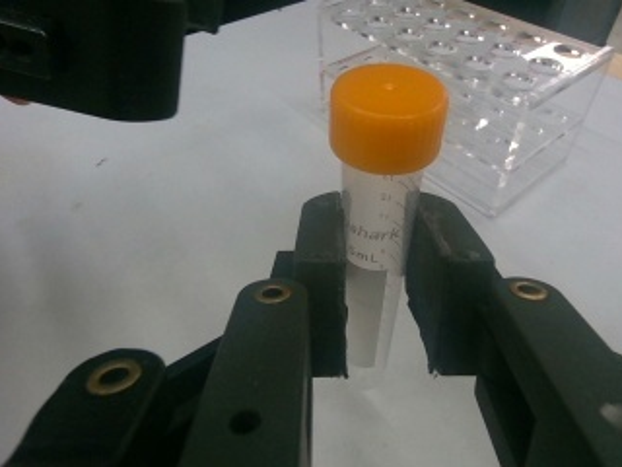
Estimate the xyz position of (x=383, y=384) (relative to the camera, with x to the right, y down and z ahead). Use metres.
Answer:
(0.030, 0.061, 0.169)

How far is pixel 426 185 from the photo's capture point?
25.1 cm

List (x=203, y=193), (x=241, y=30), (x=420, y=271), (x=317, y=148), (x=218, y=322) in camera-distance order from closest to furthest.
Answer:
(x=420, y=271), (x=218, y=322), (x=203, y=193), (x=317, y=148), (x=241, y=30)

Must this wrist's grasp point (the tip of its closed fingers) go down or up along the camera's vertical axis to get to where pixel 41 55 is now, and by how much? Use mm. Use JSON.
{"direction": "up", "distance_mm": 39}

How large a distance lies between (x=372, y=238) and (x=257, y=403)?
40mm

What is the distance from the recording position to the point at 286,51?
1.270 feet

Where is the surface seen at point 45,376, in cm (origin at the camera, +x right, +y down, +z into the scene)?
(-10.9, 5.9, 18.3)

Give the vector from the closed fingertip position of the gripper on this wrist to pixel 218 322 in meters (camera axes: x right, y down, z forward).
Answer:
(-0.059, 0.034, 0.084)

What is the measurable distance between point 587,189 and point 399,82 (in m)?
0.234

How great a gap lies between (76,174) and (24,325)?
11.0 cm

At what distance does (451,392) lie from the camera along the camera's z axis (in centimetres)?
16.6

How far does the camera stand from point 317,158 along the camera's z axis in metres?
0.275

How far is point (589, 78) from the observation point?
0.706 ft

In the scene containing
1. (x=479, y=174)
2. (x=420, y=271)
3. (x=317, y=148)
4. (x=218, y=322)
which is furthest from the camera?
(x=317, y=148)

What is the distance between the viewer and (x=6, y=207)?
0.256m

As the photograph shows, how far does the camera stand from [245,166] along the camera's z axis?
0.895 ft

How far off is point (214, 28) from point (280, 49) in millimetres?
262

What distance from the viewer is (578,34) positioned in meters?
1.462

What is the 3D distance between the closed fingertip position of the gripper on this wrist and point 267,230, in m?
0.128

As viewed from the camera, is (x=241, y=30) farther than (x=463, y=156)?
Yes

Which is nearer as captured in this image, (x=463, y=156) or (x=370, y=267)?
(x=370, y=267)

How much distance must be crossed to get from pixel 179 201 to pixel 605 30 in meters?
2.003

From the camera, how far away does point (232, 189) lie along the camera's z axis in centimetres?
25.8

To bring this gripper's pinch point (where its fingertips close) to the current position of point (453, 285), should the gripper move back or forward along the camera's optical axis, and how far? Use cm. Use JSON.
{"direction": "back", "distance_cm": 3.8}

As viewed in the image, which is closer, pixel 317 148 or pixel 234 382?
pixel 234 382

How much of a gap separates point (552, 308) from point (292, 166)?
21.9cm

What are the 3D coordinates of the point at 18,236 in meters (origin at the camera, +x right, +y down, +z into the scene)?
(-0.156, 0.002, 0.239)
